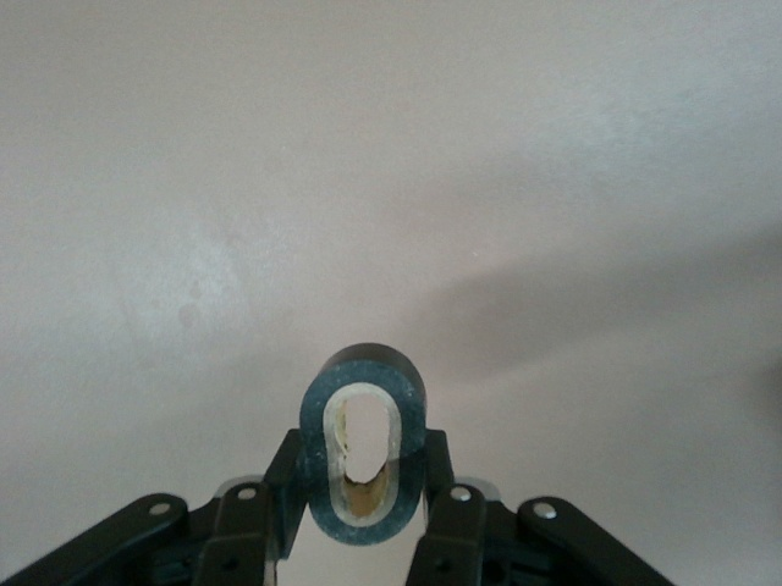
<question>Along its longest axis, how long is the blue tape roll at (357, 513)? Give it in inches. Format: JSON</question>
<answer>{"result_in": 2.4}</answer>
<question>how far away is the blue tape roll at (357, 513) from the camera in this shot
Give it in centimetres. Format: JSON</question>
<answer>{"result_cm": 14.7}</answer>
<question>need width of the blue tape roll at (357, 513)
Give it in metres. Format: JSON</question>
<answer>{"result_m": 0.036}</answer>
